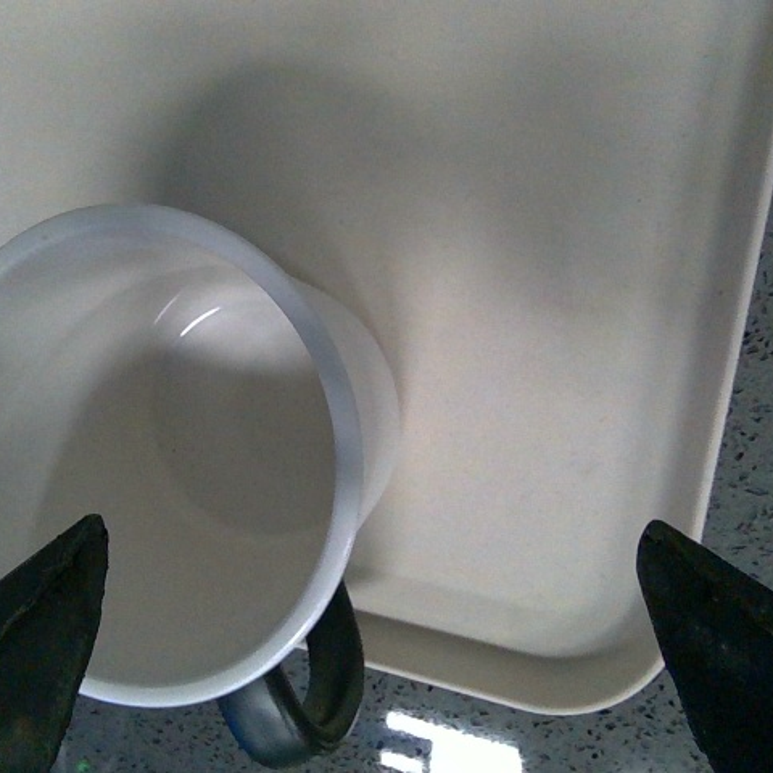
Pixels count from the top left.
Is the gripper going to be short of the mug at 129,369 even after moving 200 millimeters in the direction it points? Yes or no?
No
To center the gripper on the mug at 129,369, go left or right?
Left, no doubt.
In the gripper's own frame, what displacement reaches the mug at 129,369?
Move the gripper 66 millimeters left, 21 millimeters down and 96 millimeters forward.
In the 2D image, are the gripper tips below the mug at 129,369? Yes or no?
Yes.
